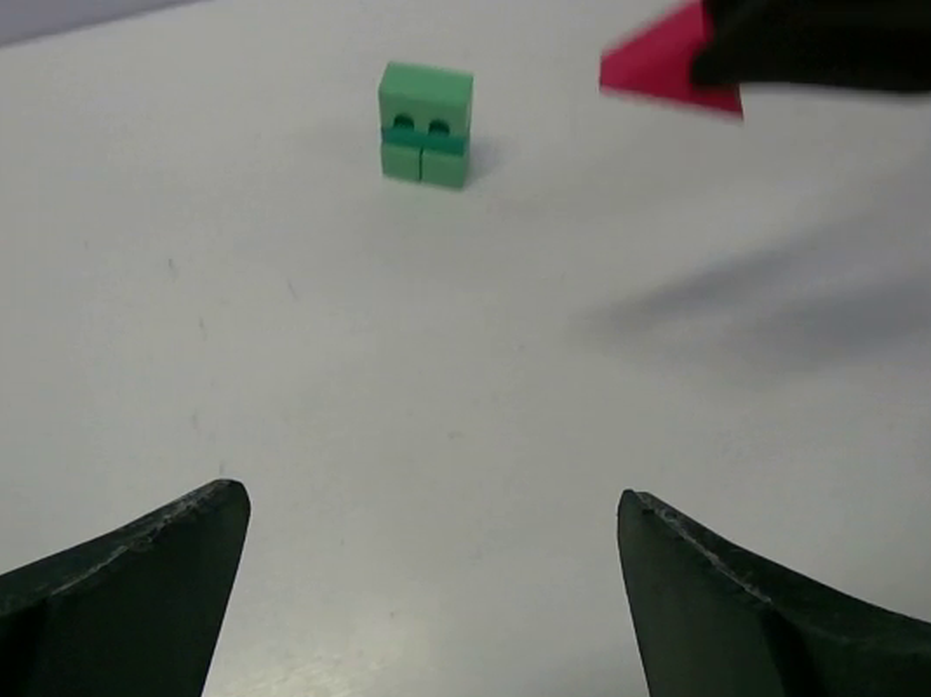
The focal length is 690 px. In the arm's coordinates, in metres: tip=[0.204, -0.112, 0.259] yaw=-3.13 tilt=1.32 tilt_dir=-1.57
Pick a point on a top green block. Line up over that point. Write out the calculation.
Top green block: pixel (423, 96)
Where the gripper would land: (424, 645)
Offset right in the image ~ -0.010 m
Offset up in the image ~ 0.333 m
Image right, in the arm's axes = (cos(yaw), sin(yaw)) = (cos(-3.13), sin(-3.13)) = (-1.000, -0.012)
Image up, in the arm's axes = (-sin(yaw), cos(yaw)) = (0.012, -1.000)
Move = offset right * image right + offset up * image up = -0.010 * (-1.000, -0.012) + 0.333 * (0.012, -1.000) = (0.014, -0.333) m
Goal = tip + move = (0.204, -0.112) + (0.014, -0.333) = (0.218, -0.445) m
Distance to move = sqrt(0.014**2 + (-0.333)**2) = 0.333 m
Lined up to begin with (within 0.02 m)? 0.333 >= 0.02, so no
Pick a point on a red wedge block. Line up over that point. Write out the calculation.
Red wedge block: pixel (651, 65)
Where the gripper would land: (424, 645)
Offset right in the image ~ 0.079 m
Offset up in the image ~ 0.180 m
Image right, in the arm's axes = (cos(yaw), sin(yaw)) = (cos(-3.13), sin(-3.13)) = (-1.000, -0.012)
Image up, in the arm's axes = (-sin(yaw), cos(yaw)) = (0.012, -1.000)
Move = offset right * image right + offset up * image up = 0.079 * (-1.000, -0.012) + 0.180 * (0.012, -1.000) = (-0.077, -0.181) m
Goal = tip + move = (0.204, -0.112) + (-0.077, -0.181) = (0.127, -0.293) m
Distance to move = sqrt((-0.077)**2 + (-0.181)**2) = 0.197 m
Lined up to begin with (within 0.02 m)? 0.197 >= 0.02, so no
